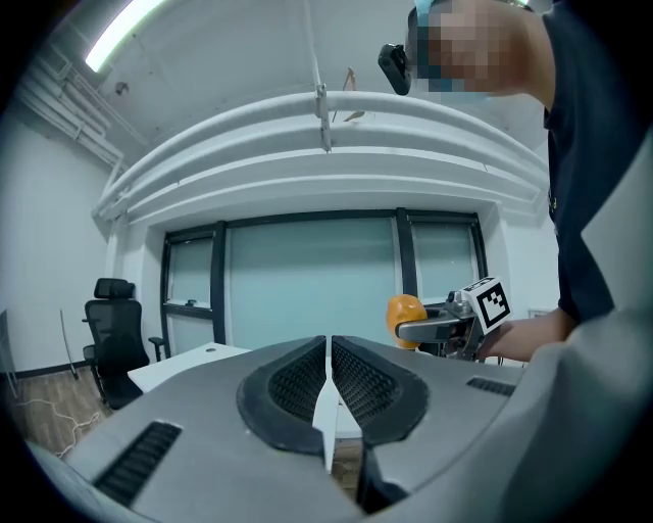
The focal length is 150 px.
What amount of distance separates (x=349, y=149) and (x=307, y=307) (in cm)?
128.5

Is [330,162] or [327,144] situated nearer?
[327,144]

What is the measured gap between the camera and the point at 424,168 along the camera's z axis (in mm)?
1010

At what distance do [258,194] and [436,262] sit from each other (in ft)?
5.418

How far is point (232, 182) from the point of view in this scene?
1.101m

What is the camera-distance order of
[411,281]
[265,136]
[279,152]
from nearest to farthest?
[265,136] → [279,152] → [411,281]

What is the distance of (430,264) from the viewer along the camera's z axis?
1.277 metres

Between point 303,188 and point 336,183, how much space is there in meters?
0.241

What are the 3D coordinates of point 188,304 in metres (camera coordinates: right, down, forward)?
(-1.540, 0.487, 1.324)

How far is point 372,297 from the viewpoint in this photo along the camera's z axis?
1.277 m

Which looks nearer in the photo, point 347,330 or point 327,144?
point 327,144

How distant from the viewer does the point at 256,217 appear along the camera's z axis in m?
1.368

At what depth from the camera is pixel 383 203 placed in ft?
3.971

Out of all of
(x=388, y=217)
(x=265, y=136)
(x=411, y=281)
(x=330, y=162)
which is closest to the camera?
(x=265, y=136)

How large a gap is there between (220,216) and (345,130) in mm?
1272

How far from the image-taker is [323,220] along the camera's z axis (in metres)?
1.392

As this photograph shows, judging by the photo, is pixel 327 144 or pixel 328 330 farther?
pixel 328 330

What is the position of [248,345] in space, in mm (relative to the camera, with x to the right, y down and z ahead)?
(-762, 817, 1276)

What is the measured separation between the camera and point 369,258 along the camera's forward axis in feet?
4.338

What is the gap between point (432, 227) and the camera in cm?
131.8

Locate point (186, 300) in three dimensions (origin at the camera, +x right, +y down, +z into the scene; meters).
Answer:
(-1.619, 0.457, 1.367)

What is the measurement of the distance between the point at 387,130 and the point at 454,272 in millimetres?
1362

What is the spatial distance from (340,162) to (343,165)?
0.114ft
